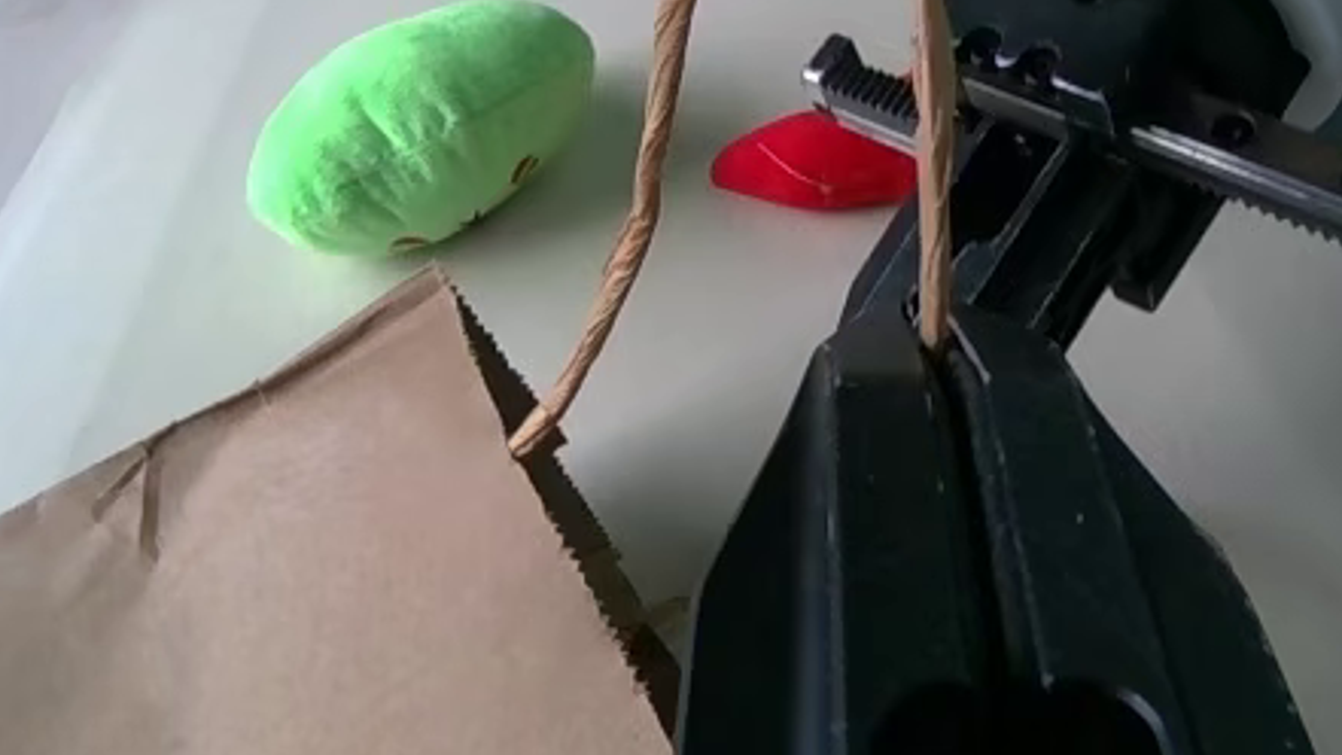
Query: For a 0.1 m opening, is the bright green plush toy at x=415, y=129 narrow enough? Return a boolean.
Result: True
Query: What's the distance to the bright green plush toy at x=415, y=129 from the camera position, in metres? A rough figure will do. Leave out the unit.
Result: 0.28
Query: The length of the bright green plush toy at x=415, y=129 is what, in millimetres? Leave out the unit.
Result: 89
